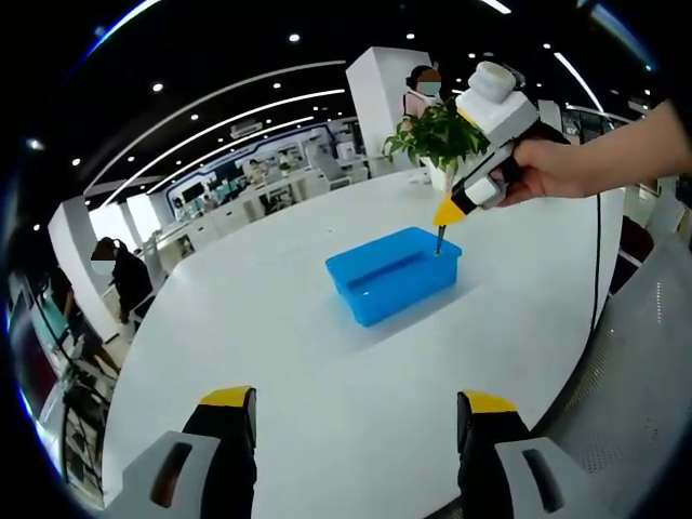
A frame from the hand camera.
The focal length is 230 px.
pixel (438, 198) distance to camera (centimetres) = 66.3
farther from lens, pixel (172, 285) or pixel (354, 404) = pixel (172, 285)
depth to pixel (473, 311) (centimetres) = 26.6
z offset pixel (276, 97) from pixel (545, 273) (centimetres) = 288.2
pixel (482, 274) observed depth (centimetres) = 32.0
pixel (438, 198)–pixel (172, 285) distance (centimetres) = 97.7
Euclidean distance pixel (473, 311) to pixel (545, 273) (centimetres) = 16.5
